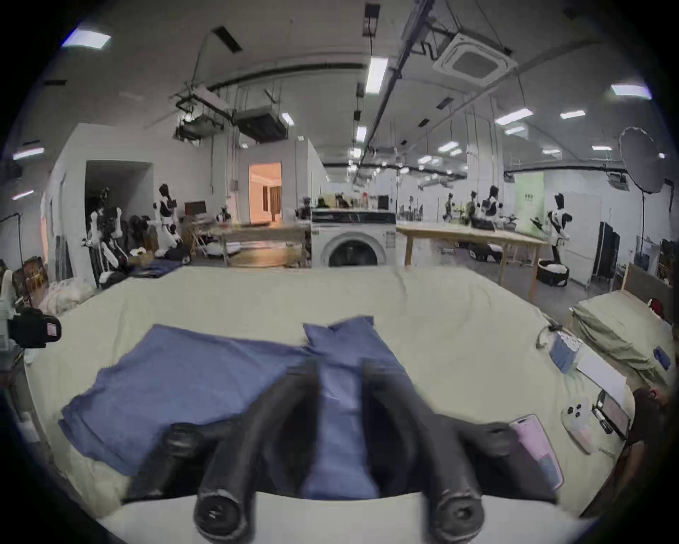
(1) Work out how far the surface at (x=301, y=173) is from the camera's viewpoint.
Solution: I'd estimate 5.73 m.
(2) Checking: how far is the surface at (x=380, y=139) from my camera right now?
Solution: Depth: 7.46 m.
(3) Estimate depth: the surface at (x=407, y=106).
Solution: About 5.85 m from the camera.
(4) Say which is more distant from the camera: the surface at (x=225, y=195) or the surface at (x=362, y=260).
Solution: Looks like the surface at (x=225, y=195).
(5) Distance between the surface at (x=500, y=370) and the surface at (x=225, y=195) please
Solution: 6.61 m or so.
(6) Distance of the surface at (x=500, y=370) from the lens?
Solution: Estimated at 0.30 m.
